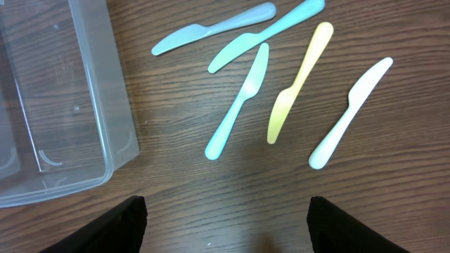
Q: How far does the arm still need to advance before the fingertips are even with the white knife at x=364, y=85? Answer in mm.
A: 221 mm more.
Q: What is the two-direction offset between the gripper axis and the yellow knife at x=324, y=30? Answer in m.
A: Move 0.130 m right and 0.061 m up.
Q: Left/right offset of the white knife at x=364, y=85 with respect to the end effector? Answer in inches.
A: It's 7.2 in right.
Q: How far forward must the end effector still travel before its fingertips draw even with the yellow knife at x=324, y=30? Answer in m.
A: Around 0.247 m forward.
